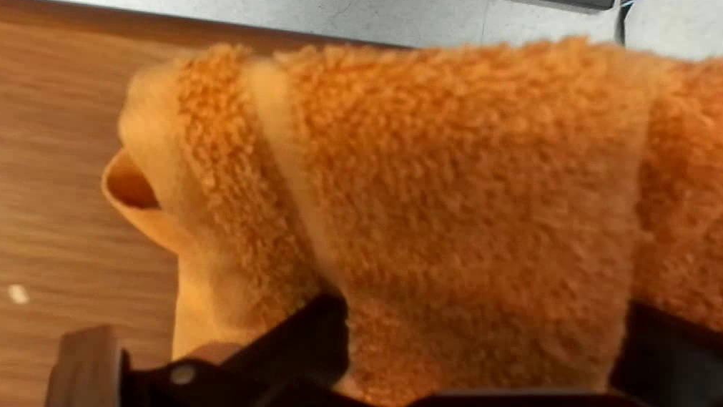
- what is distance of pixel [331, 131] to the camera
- 0.110 m, roughly.
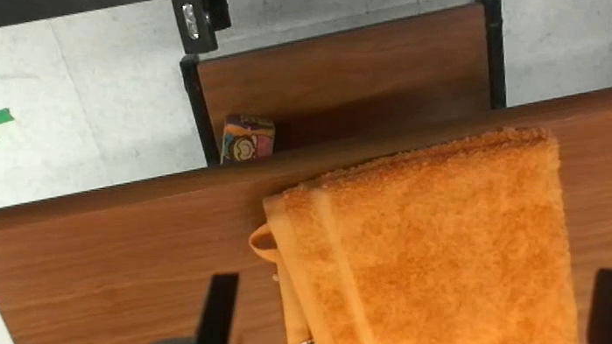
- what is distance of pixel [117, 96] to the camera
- 1.162 m, roughly.
